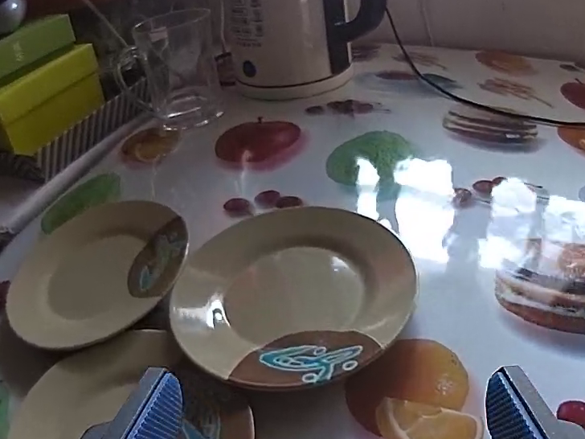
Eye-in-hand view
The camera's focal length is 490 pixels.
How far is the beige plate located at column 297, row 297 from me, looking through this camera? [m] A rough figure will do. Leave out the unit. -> 0.30
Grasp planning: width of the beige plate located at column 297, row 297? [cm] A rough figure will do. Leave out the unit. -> 14
